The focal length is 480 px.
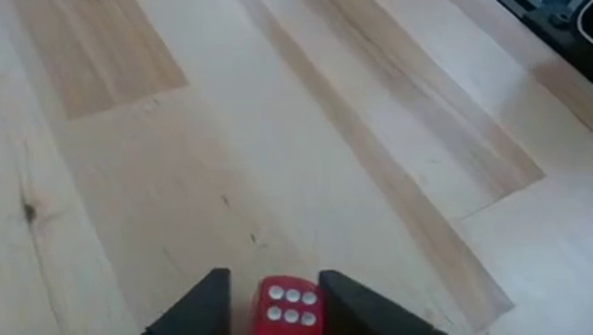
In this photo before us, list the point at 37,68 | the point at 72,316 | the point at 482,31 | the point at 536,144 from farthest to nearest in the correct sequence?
the point at 482,31
the point at 536,144
the point at 37,68
the point at 72,316

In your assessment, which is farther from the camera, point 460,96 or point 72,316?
point 460,96

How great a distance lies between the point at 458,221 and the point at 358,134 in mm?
38

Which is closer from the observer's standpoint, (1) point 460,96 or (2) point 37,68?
(2) point 37,68

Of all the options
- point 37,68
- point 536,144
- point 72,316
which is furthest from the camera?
point 536,144

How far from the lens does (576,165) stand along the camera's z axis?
0.547 feet

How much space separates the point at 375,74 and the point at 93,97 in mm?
93

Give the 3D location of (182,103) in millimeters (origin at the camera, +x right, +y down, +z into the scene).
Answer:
(-34, -19, 141)

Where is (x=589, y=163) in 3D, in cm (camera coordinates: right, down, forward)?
(9.5, -0.1, 16.9)

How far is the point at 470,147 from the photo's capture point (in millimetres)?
160

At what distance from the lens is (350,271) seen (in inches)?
4.81

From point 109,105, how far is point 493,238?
116mm

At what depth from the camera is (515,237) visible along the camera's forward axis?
0.143m

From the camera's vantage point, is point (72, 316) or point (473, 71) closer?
point (72, 316)

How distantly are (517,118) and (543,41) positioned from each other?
0.050 metres

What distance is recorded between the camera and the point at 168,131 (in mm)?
133

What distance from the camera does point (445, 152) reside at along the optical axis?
156 mm

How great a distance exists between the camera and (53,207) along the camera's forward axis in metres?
0.111

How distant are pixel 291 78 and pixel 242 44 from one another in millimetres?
21

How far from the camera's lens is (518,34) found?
20.4 cm

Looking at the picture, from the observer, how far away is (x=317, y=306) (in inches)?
4.10

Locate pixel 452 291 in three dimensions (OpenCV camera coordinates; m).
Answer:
(0.040, 0.032, 0.127)
